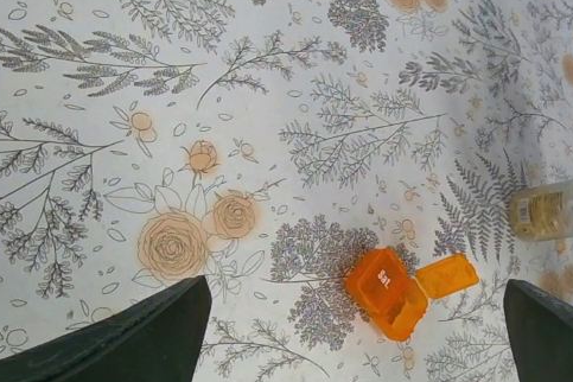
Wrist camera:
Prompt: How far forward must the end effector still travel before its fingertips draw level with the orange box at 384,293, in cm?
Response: 10.5 cm.

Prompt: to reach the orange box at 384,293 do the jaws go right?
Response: Yes.

